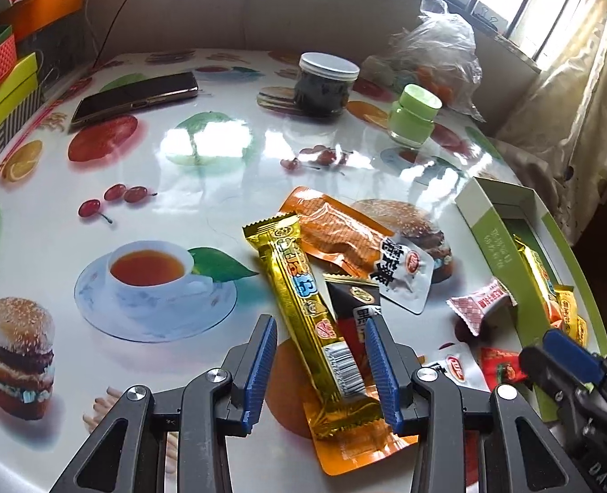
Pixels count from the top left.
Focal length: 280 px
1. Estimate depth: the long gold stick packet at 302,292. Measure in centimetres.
Estimated at 13.8 cm.
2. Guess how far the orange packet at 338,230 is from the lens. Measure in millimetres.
Somewhere near 189 mm.
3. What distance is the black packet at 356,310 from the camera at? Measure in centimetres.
Somewhere near 13.4 cm.
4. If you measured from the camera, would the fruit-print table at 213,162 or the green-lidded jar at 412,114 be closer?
That's the fruit-print table.
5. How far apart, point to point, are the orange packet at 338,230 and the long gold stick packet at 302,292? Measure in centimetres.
6.6 cm or so.
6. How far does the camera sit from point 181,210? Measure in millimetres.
181 mm from the camera.
